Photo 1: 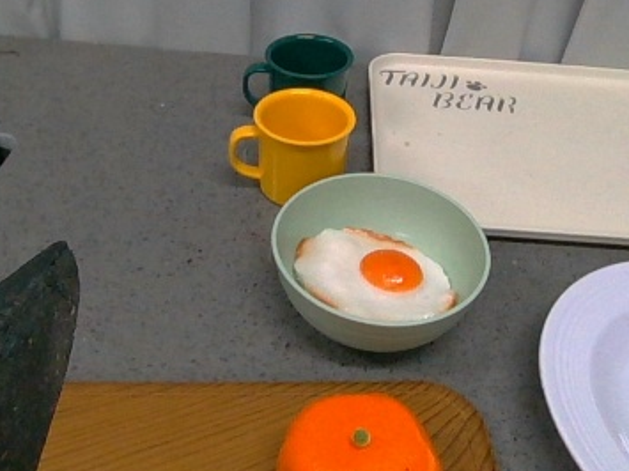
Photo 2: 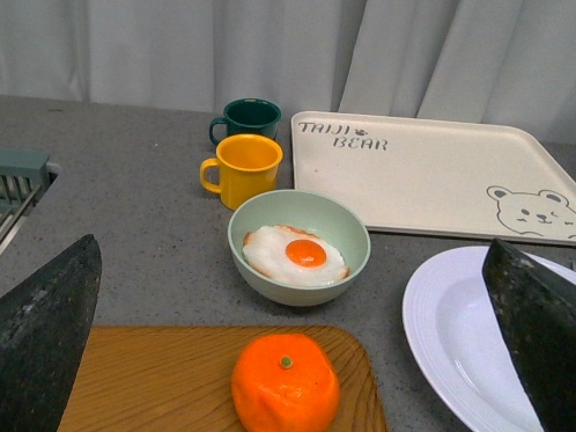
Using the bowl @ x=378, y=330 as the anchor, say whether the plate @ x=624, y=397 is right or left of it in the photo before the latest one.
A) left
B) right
B
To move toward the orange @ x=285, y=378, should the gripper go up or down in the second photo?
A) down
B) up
A
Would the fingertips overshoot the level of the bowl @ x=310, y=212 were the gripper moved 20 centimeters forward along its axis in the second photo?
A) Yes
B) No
B
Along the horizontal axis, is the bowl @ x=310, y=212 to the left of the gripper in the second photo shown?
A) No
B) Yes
A
